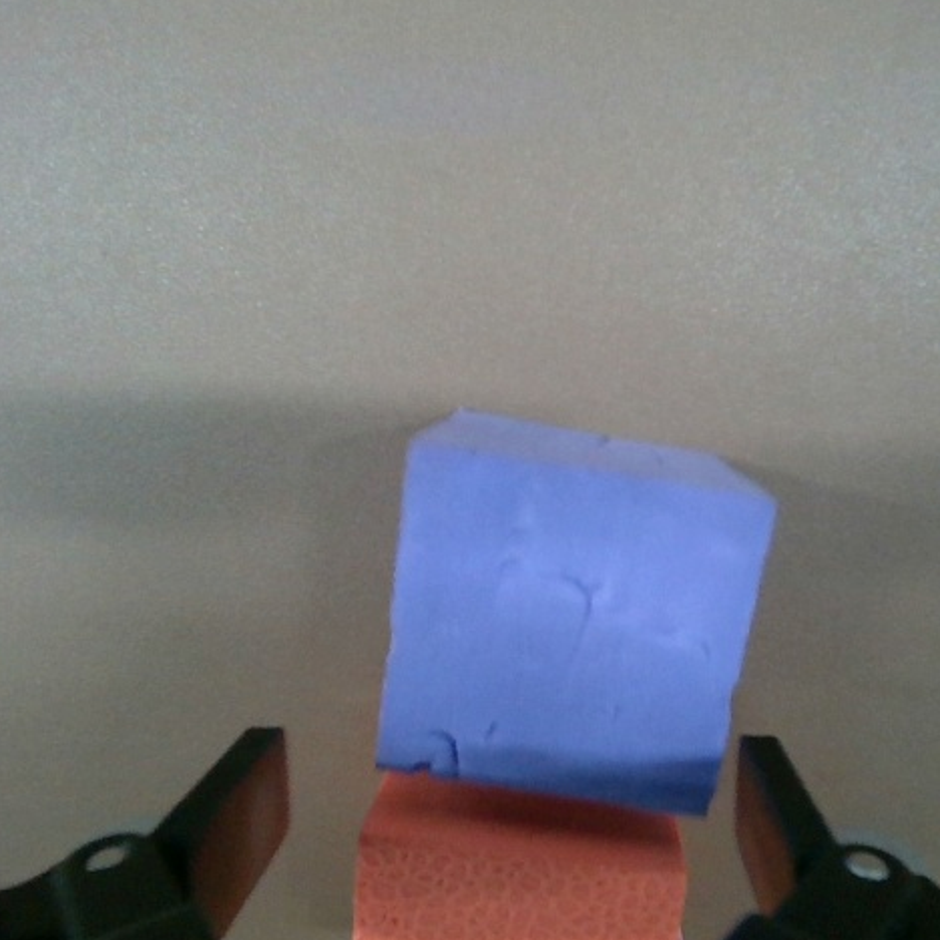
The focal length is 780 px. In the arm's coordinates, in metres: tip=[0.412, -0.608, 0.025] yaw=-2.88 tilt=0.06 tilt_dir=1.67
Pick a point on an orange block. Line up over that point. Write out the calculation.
Orange block: at (517, 886)
Going straight down, the gripper lands at: (513, 774)
Gap right in the image ≈ 0.002 m
Gap up in the image ≈ -0.003 m
Image right, in the arm's axes = (cos(yaw), sin(yaw)) = (cos(-2.88), sin(-2.88)) = (-0.966, -0.259)
Image up, in the arm's axes = (-sin(yaw), cos(yaw)) = (0.259, -0.966)
Move = gap right × image right + gap up × image up = 0.002 × (-0.966, -0.259) + (-0.003) × (0.259, -0.966) = (-0.003, 0.002) m
Goal = tip + move = (0.412, -0.608) + (-0.003, 0.002) = (0.409, -0.606) m
Distance to move = √((-0.003)² + 0.002²) = 0.004 m
Lined up to begin with (within 0.02 m)? 0.004 < 0.02, so yes
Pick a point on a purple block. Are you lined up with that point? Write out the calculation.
Purple block: at (575, 601)
Going straight down, the gripper lands at: (513, 774)
Gap right in the image ≈ 0.014 m
Gap up in the image ≈ 0.047 m
Image right, in the arm's axes = (cos(yaw), sin(yaw)) = (cos(-2.88), sin(-2.88)) = (-0.966, -0.259)
Image up, in the arm's axes = (-sin(yaw), cos(yaw)) = (0.259, -0.966)
Move = gap right × image right + gap up × image up = 0.014 × (-0.966, -0.259) + 0.047 × (0.259, -0.966) = (-0.001, -0.049) m
Goal = tip + move = (0.412, -0.608) + (-0.001, -0.049) = (0.411, -0.657) m
Distance to move = √((-0.001)² + (-0.049)²) = 0.049 m
Lined up (within 0.02 m)? 0.049 ≥ 0.02, so no
